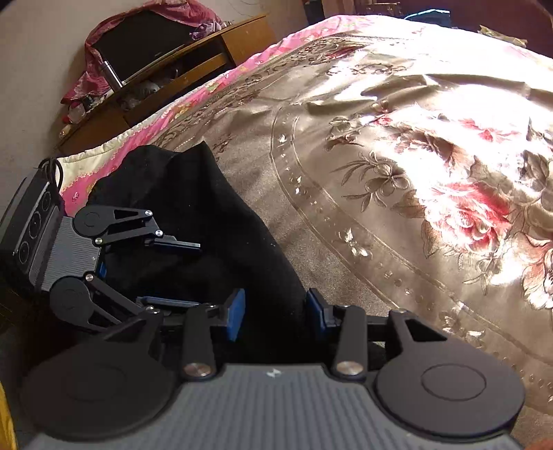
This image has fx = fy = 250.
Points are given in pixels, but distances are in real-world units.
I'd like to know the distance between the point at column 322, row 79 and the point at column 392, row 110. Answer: ~17cm
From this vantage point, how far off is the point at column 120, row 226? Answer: ~23cm
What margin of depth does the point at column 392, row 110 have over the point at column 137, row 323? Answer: ~19cm
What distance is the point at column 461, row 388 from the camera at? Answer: ~4cm
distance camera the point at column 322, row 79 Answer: ~38cm
